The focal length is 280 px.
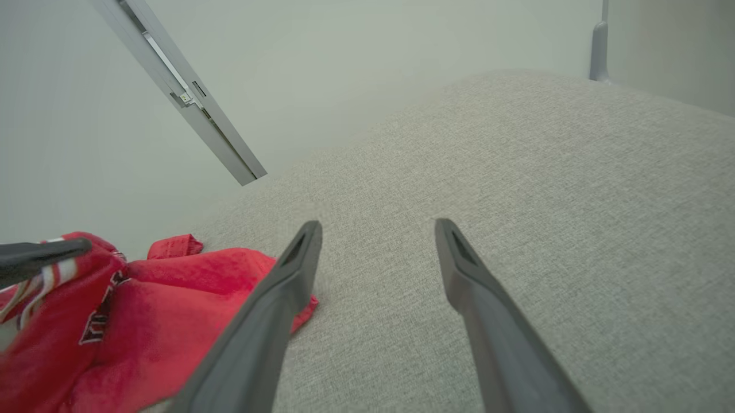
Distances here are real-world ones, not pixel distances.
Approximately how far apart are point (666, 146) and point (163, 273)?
1.278ft

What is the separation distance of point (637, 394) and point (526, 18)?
0.81 m

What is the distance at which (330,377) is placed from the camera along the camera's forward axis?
0.535 feet

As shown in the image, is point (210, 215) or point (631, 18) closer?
point (210, 215)

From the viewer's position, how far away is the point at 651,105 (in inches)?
9.40

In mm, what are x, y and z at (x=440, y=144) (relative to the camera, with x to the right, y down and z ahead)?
(76, -64, 299)

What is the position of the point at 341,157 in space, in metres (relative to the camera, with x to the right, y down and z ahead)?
(-0.034, -0.061, 0.361)

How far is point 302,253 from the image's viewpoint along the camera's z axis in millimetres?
88

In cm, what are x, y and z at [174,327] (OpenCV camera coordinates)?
(-13.3, 8.4, 19.0)

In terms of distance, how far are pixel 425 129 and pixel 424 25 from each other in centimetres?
42.3

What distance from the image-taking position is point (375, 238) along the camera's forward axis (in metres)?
0.23

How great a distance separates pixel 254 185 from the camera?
0.41 meters

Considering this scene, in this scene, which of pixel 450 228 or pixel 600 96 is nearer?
pixel 450 228

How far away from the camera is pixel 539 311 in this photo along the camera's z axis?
14.9 centimetres

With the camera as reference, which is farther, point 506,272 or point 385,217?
point 385,217

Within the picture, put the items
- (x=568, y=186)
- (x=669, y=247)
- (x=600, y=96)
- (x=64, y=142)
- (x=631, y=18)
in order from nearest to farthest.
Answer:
1. (x=669, y=247)
2. (x=568, y=186)
3. (x=600, y=96)
4. (x=64, y=142)
5. (x=631, y=18)

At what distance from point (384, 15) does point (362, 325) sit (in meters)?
0.64

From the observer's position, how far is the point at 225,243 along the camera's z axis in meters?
0.30

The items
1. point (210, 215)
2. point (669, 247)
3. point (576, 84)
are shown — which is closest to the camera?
point (669, 247)

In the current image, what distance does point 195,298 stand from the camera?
201mm

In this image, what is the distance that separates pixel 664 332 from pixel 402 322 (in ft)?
0.41

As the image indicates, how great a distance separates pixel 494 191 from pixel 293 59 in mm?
547

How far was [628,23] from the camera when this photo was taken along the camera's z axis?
2.346 ft
